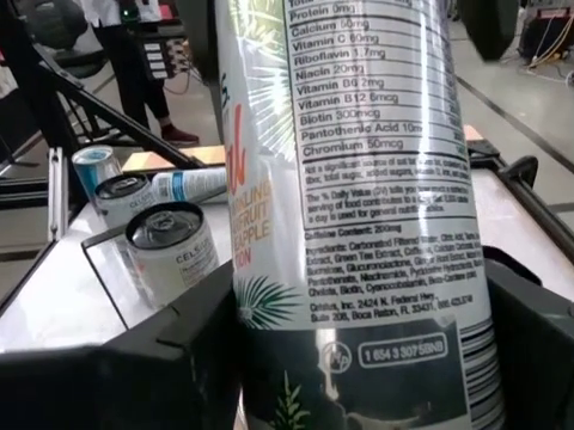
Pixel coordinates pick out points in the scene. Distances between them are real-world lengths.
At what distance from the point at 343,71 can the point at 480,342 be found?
0.056m

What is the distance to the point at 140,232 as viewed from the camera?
277 mm

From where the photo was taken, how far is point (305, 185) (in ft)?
0.231

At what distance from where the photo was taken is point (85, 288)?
1.743ft

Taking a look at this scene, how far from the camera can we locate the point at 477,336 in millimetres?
68

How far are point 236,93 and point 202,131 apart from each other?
2767 mm

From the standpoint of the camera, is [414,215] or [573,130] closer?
[414,215]

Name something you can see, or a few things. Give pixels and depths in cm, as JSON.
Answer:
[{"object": "can", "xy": [347, 215], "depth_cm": 6.8}]

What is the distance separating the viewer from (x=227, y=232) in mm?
592

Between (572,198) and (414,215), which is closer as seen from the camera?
(414,215)

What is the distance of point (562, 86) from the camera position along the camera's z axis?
321.1 cm

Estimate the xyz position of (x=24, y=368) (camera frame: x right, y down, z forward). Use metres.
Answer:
(-0.024, 0.014, 0.037)

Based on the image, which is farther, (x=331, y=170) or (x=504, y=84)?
(x=504, y=84)

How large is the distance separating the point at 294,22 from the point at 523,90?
3.952 metres

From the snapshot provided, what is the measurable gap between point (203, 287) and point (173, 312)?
0.012 m

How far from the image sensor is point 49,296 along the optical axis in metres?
0.527

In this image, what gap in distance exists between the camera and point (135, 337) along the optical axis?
0.213 ft

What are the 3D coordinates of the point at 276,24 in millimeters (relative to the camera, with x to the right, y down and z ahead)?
(-2, -37, 76)
